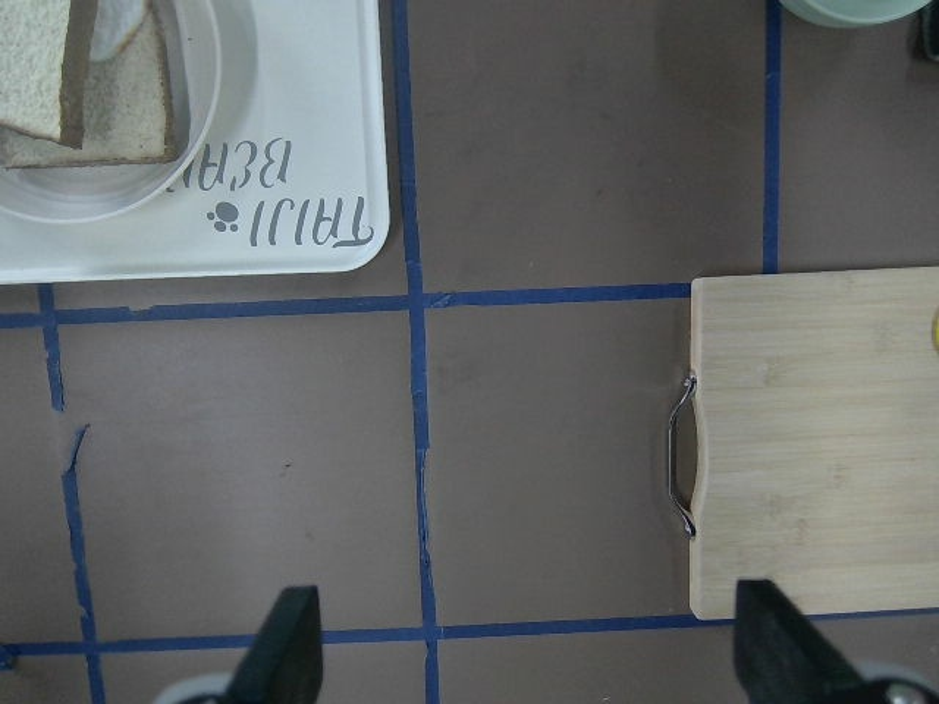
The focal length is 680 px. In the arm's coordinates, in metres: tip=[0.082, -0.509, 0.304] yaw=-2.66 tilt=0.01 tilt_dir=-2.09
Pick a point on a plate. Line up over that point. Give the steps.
Plate: at (79, 194)
Going straight down, the gripper lands at: (488, 397)
Gap right in the image ≈ -0.267 m
Gap up in the image ≈ 0.139 m
Image right, in the arm's axes = (cos(yaw), sin(yaw)) = (cos(-2.66), sin(-2.66)) = (-0.886, -0.463)
Image up, in the arm's axes = (-sin(yaw), cos(yaw)) = (0.463, -0.886)
Move = gap right × image right + gap up × image up = -0.267 × (-0.886, -0.463) + 0.139 × (0.463, -0.886) = (0.301, 0.000) m
New position = tip + move = (0.082, -0.509) + (0.301, 0.000) = (0.383, -0.509) m
Distance to move = √(0.301² + 0.000²) = 0.301 m
Lined up before moving (within 0.02 m)? 0.301 ≥ 0.02, so no
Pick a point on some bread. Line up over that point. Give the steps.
Bread: at (47, 33)
Going straight down, the gripper lands at: (488, 397)
Gap right in the image ≈ -0.248 m
Gap up in the image ≈ 0.221 m
Image right, in the arm's axes = (cos(yaw), sin(yaw)) = (cos(-2.66), sin(-2.66)) = (-0.886, -0.463)
Image up, in the arm's axes = (-sin(yaw), cos(yaw)) = (0.463, -0.886)
Move = gap right × image right + gap up × image up = -0.248 × (-0.886, -0.463) + 0.221 × (0.463, -0.886) = (0.322, -0.081) m
New position = tip + move = (0.082, -0.509) + (0.322, -0.081) = (0.404, -0.590) m
Distance to move = √(0.322² + (-0.081)²) = 0.332 m
Lined up before moving (within 0.02 m)? 0.332 ≥ 0.02, so no
